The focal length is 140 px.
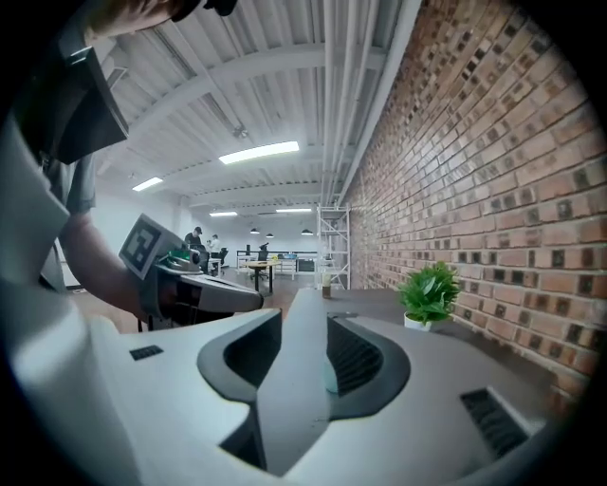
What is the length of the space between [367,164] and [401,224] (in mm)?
1041

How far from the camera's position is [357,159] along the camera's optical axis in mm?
1984

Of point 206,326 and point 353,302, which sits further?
point 353,302

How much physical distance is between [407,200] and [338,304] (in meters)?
0.848

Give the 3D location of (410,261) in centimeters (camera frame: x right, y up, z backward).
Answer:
(73.1, -15.2, -84.3)

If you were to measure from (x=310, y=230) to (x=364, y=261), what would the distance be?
3095mm

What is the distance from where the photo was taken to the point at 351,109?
45.11 inches

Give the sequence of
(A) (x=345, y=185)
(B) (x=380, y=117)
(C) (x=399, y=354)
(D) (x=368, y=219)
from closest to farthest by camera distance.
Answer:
(C) (x=399, y=354), (B) (x=380, y=117), (D) (x=368, y=219), (A) (x=345, y=185)

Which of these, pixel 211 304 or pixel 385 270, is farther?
pixel 385 270

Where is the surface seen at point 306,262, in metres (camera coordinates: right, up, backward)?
(0.113, -0.840, -5.135)

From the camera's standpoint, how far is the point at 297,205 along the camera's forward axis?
4.706 m

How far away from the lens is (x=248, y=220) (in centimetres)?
512.7

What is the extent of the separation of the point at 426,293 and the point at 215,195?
5.402m

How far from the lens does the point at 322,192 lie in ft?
11.561

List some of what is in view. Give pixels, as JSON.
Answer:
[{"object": "cup", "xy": [330, 373]}]

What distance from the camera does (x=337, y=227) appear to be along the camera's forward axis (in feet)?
12.027

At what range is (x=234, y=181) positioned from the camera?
371.1 centimetres

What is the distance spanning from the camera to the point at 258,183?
3.922m
